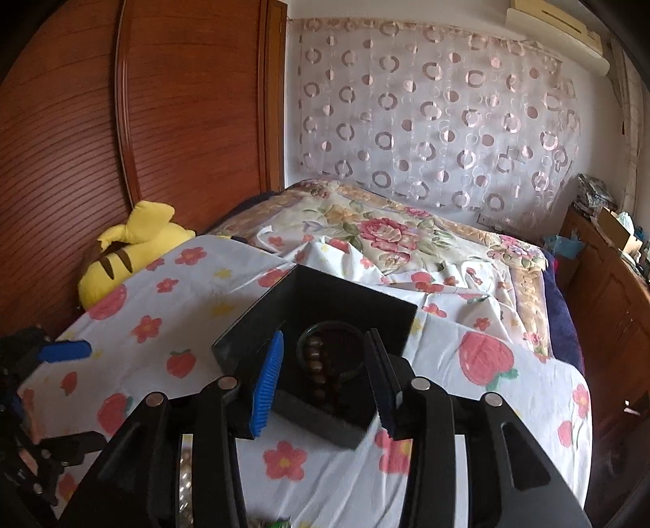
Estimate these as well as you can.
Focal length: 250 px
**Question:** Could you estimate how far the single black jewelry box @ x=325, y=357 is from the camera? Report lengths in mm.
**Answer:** around 225 millimeters

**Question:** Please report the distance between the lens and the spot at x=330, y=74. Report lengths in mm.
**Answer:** around 1524 millimeters

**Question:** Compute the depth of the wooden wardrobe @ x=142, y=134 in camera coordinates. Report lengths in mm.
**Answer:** around 560 millimeters

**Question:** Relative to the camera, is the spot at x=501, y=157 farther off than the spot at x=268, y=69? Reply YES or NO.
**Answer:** YES

